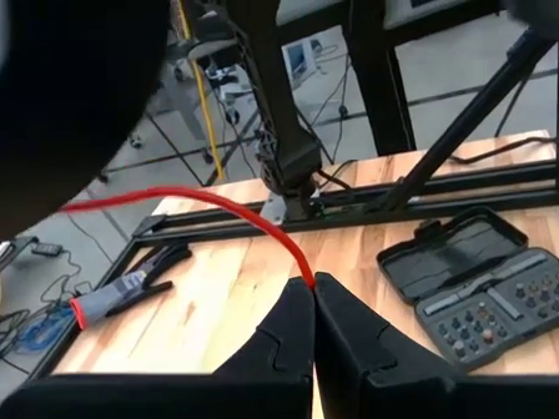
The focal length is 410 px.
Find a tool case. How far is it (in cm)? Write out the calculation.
Position in the image: (493, 292)
Edges: (423, 327), (537, 248)
Size in pixels = sqrt((537 - 423)^2 + (327 - 248)^2) = 139 px
Real size: about 15.7 cm
Distance from the camera = focal length * real size / size in pixels = 410 * 15.7 / 139 = 46.3 cm
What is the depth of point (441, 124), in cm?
212.9
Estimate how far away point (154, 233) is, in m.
0.82
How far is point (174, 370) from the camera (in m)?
0.54
